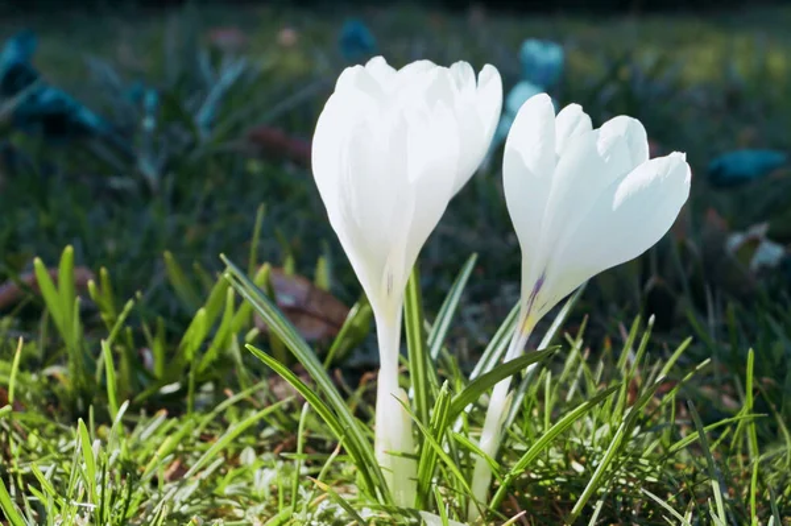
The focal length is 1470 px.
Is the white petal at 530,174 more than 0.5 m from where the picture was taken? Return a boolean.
false

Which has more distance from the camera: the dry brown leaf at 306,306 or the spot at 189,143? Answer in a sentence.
Comparing the dry brown leaf at 306,306 and the spot at 189,143, the more distant object is the spot at 189,143.

